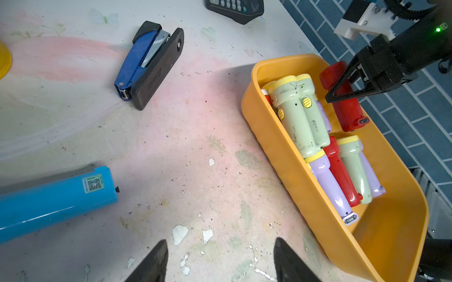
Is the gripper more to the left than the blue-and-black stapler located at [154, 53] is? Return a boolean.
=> false
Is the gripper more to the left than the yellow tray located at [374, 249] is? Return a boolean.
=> true
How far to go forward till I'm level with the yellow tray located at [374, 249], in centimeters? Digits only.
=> 10.2
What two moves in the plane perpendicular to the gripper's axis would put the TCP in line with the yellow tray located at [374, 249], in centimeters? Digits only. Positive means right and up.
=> (25.6, -16.7)
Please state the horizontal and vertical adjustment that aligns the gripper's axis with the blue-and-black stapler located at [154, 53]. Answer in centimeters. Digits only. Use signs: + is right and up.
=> (-10.0, 10.3)
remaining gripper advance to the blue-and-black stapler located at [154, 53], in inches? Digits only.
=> 8.4
